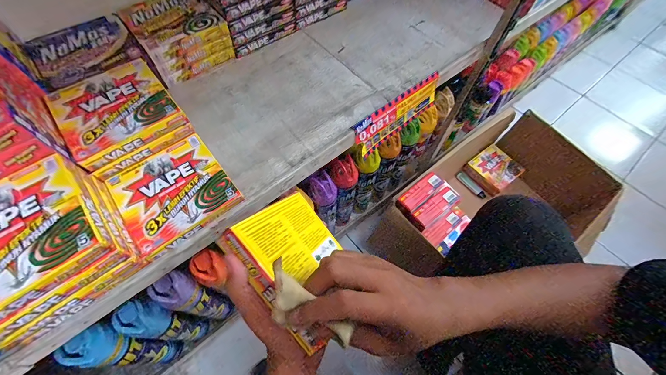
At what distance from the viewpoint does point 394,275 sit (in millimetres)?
235

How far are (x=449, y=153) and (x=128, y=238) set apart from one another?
97.4cm

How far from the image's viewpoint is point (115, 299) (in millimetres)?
336

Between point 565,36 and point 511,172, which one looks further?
point 565,36

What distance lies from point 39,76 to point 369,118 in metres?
0.479

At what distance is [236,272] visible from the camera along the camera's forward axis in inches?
9.79

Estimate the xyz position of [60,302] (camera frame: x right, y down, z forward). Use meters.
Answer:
(-0.273, 0.115, 0.282)

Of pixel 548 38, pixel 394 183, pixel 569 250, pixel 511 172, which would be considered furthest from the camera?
pixel 548 38

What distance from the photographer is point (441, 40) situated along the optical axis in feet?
1.876

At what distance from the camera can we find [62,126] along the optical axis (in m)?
0.364

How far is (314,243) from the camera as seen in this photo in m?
0.325

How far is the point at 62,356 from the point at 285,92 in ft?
1.710

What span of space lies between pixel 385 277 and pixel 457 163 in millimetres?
849

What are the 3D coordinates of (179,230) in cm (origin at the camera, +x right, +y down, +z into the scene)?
(-18.8, 5.3, 34.7)

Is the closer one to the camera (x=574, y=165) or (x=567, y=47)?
(x=574, y=165)

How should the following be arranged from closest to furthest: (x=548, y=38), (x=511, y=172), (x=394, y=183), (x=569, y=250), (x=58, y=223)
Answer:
(x=58, y=223) < (x=569, y=250) < (x=394, y=183) < (x=511, y=172) < (x=548, y=38)

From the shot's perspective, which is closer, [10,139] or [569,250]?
[10,139]

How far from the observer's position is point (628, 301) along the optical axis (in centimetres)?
29.3

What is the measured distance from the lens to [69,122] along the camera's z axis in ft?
1.200

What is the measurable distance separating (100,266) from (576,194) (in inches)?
48.61

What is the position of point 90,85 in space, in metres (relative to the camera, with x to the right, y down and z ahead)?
(-0.342, -0.144, 0.397)

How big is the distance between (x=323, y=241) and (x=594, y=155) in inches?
77.85

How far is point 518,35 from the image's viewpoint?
1.054m
